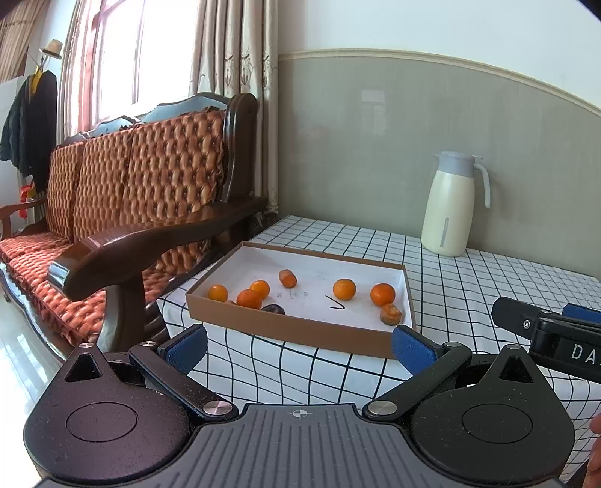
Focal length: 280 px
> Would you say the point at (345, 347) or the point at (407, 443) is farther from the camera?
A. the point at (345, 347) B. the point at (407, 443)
A
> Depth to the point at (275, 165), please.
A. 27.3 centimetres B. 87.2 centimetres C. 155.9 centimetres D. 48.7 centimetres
B
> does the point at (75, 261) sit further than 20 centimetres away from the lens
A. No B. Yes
B
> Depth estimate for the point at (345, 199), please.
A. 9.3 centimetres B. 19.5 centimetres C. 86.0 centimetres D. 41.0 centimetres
C
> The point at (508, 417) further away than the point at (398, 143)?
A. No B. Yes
A
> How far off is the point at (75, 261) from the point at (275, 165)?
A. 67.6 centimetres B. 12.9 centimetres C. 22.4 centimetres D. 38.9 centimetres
A
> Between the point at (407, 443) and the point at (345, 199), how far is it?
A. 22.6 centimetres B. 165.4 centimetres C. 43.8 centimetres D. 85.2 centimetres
D
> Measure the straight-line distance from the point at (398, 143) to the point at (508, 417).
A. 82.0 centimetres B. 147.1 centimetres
A
